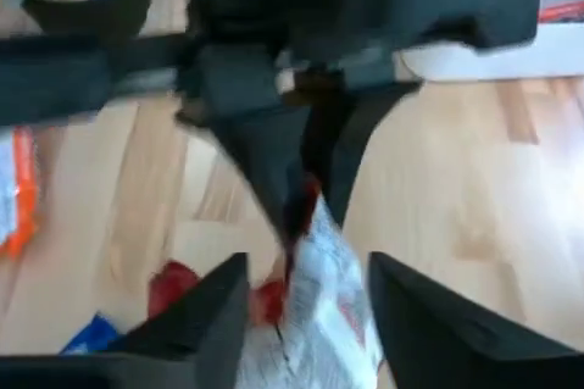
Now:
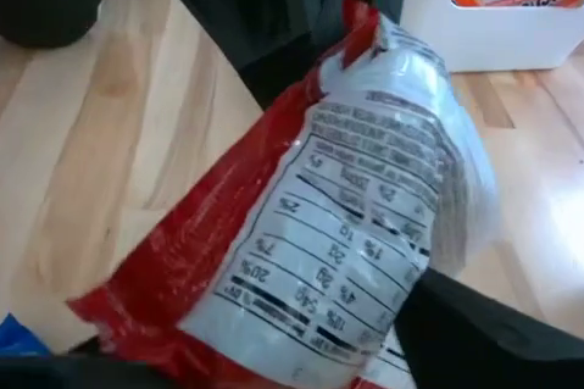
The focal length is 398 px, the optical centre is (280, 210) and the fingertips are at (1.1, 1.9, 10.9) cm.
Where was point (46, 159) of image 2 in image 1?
[111, 168]
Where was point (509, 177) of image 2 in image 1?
[523, 194]
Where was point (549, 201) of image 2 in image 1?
[556, 222]
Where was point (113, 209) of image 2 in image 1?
[169, 216]
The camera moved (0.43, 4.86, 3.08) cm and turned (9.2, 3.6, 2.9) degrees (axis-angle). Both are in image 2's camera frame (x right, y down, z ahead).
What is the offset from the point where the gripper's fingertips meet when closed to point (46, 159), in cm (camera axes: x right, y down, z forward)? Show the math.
In image 1: (111, 168)
Lens distortion: small
Corrected for the turn = (111, 168) rotated by (-9.2, -3.6, -2.9) degrees = (81, 241)
Disparity in y = 241 − 159 = 82 px
Pixels from centre = 241 − 210 = 31 px
Depth = (focal length × move down − pixels from centre × move ahead) / disparity = (398 × 4.86 − 31 × 3.08) / 82 = (1934.28 − 95.48) / 82 = 1838.8 / 82 = 22.4 cm
Right of the camera = (x − centre x) × depth / focal length = (46 − 280) × 22.4 / 398 = -13.2 cm
Down from the camera = (y − centre y) × depth / focal length = (159 − 210) × 22.4 / 398 = -2.9 cm
Offset = (right, down, depth) − fingertips = (-13.2, -2.9, 22.4) − (1.1, 1.9, 10.9) = (-14.3, -4.8, 11.5) cm
Between the fingers? no
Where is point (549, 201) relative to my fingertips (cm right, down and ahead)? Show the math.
In image 1: (556, 222)
Lens distortion: small
Corrected for the turn = (556, 222) rotated by (-9.2, -3.6, -2.9) degrees = (526, 272)
Disparity in y = 272 − 201 = 71 px
Pixels from centre = 272 − 210 = 62 px
Depth = (focal length × move down − pixels from centre × move ahead) / disparity = (398 × 4.86 − 62 × 3.08) / 71 = (1934.28 − 190.96) / 71 = 1743.32 / 71 = 24.6 cm
Right of the camera ≈ 16.9 cm
Down from the camera ≈ -0.5 cm
Offset = (right, down, depth) − fingertips = (16.9, -0.5, 24.6) − (1.1, 1.9, 10.9) = (15.8, -2.4, 13.7) cm
Between the fingers? no
